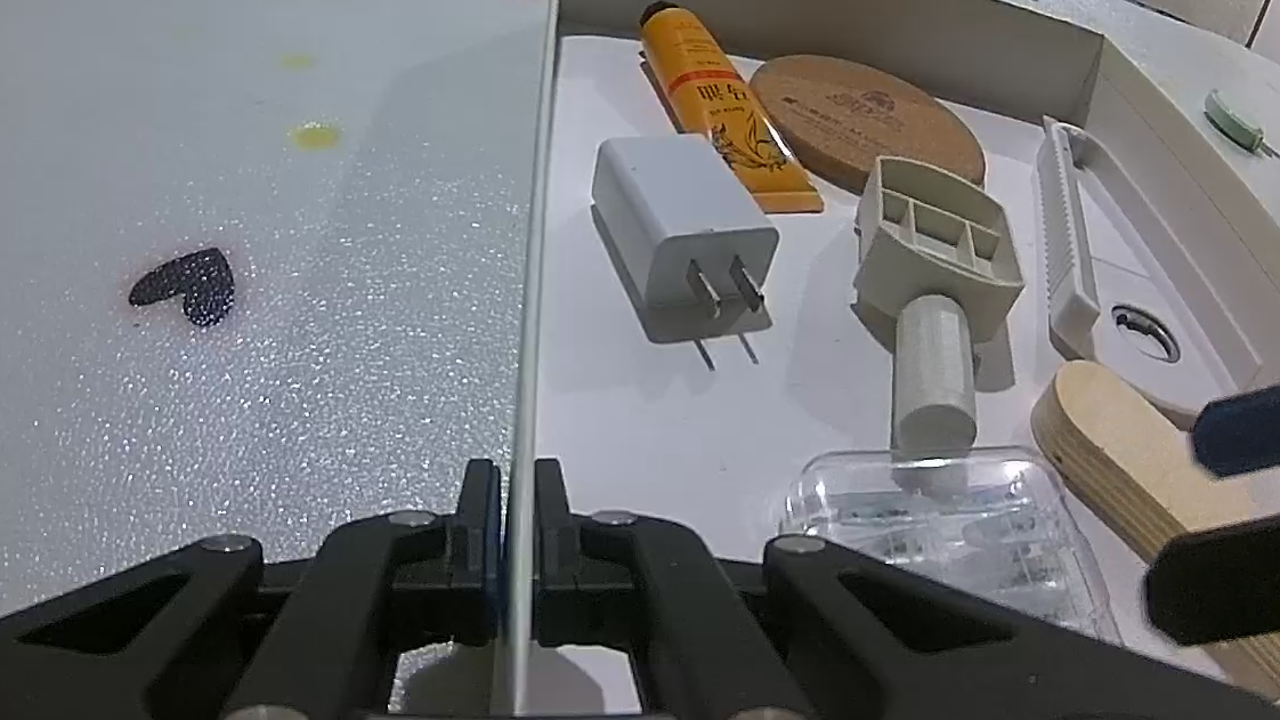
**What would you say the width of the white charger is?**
40mm

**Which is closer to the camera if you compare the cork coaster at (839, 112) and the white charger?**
the white charger

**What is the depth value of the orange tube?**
278mm

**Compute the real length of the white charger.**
59mm

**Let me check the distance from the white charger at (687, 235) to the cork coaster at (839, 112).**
129mm

